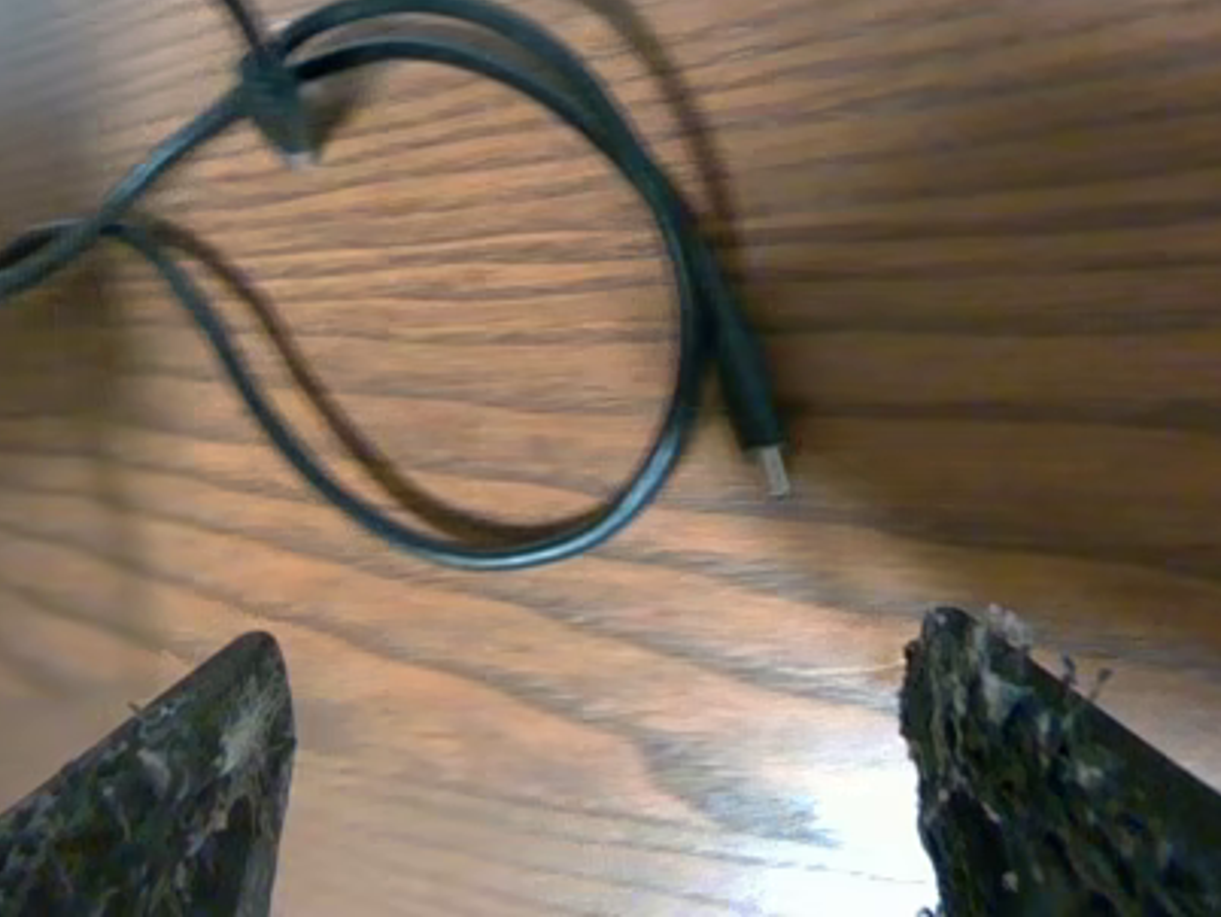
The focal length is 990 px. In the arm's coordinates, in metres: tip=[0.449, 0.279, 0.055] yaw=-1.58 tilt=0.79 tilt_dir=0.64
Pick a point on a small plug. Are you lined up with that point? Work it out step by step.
Small plug: at (766, 460)
Going straight down, the gripper lands at: (785, 664)
Error right in the image ~ -0.001 m
Error up in the image ~ 0.030 m
Image right, in the arm's axes = (cos(yaw), sin(yaw)) = (cos(-1.58), sin(-1.58)) = (-0.009, -1.000)
Image up, in the arm's axes = (-sin(yaw), cos(yaw)) = (1.000, -0.009)
Move = error right * image right + error up * image up = -0.001 * (-0.009, -1.000) + 0.030 * (1.000, -0.009) = (0.030, 0.001) m
Target = tip + move = (0.449, 0.279) + (0.030, 0.001) = (0.479, 0.280) m
Distance to move = sqrt(0.030**2 + 0.001**2) = 0.030 m
Lined up (within 0.02 m)? 0.030 >= 0.02, so no
